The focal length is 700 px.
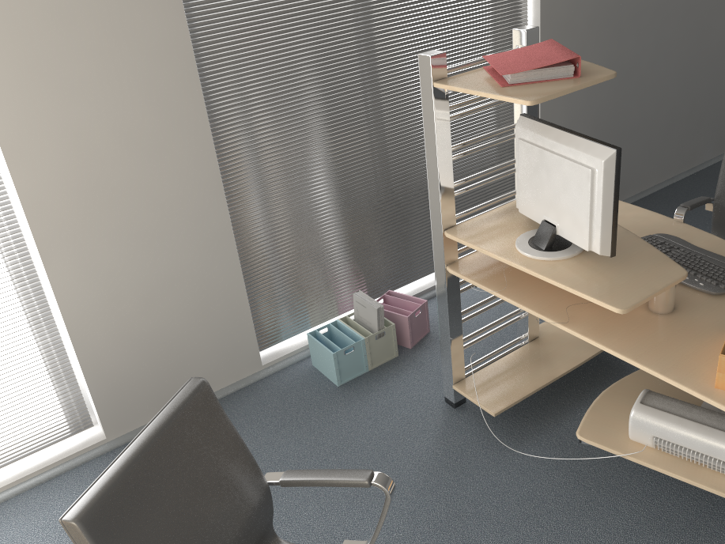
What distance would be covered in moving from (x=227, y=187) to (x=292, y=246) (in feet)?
1.61

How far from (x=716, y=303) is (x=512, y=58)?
1.09m

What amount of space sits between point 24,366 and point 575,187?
2312 millimetres

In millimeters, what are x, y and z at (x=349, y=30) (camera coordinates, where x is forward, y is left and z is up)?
(3272, 59, 1133)

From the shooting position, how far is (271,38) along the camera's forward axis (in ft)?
10.1

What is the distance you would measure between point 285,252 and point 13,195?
4.09 feet

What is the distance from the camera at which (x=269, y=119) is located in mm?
3190

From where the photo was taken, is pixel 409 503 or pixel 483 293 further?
pixel 483 293

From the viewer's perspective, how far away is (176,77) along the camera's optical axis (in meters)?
2.82

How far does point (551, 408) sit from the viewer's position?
310 cm

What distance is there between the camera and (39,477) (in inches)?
120

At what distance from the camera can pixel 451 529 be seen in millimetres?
2583

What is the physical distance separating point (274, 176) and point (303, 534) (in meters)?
1.59

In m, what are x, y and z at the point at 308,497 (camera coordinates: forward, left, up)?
(2.80, 0.21, -0.90)

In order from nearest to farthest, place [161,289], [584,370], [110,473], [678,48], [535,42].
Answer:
[110,473] → [535,42] → [161,289] → [584,370] → [678,48]

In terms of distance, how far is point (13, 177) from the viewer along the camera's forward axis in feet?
8.52

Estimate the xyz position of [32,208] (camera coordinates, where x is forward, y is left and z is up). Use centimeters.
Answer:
(267, 126, 24)

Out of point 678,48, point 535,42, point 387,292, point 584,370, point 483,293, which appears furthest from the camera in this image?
point 678,48

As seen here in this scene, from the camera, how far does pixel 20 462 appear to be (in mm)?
3103

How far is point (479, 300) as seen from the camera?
3.97 m

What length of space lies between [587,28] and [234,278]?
99.5 inches

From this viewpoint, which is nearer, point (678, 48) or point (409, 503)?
point (409, 503)
